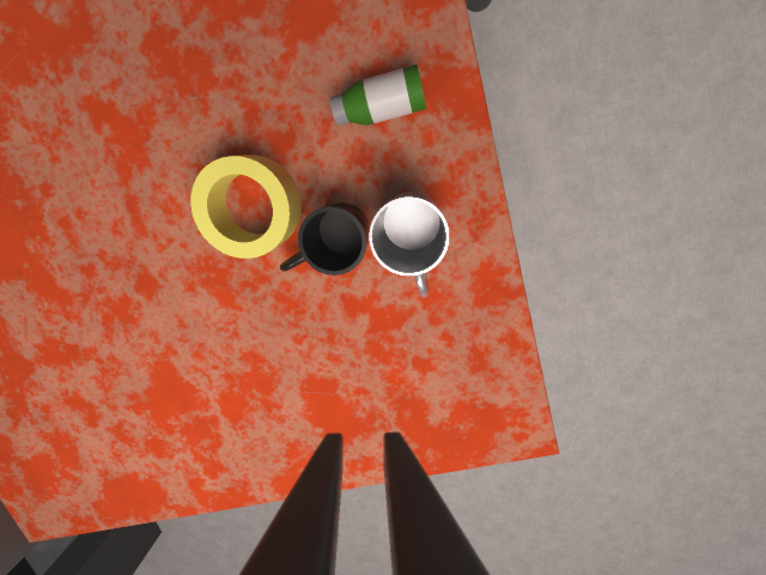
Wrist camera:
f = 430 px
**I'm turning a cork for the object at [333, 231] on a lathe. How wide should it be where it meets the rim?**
66 mm.

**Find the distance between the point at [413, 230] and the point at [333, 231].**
98 mm.

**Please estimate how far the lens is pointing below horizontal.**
71°.

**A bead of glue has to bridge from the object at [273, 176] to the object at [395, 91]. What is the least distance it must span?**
84 mm.

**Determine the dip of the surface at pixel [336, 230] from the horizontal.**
0°.

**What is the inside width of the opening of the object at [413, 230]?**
75 mm.

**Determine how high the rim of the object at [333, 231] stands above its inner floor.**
64 mm.

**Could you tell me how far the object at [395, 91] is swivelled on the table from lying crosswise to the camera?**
14°.

